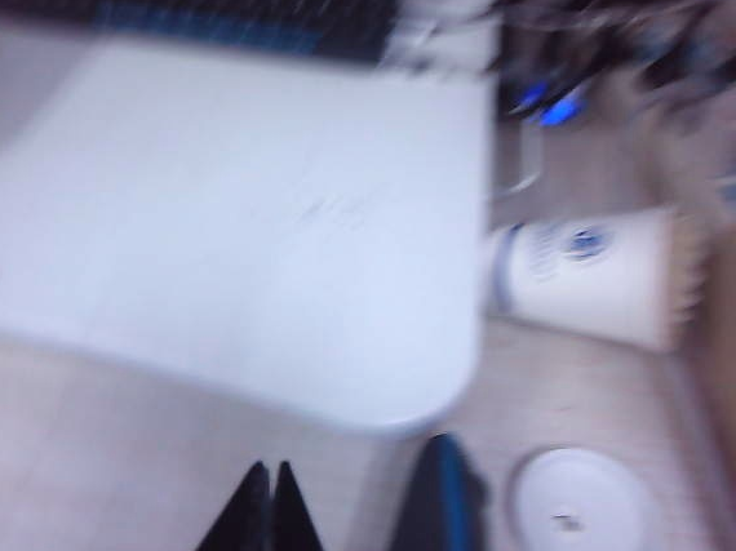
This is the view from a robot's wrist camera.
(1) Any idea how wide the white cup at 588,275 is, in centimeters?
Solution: 6.2 cm.
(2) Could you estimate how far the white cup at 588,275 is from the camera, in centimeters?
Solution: 30.4 cm.
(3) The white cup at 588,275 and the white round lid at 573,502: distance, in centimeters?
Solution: 11.4 cm.
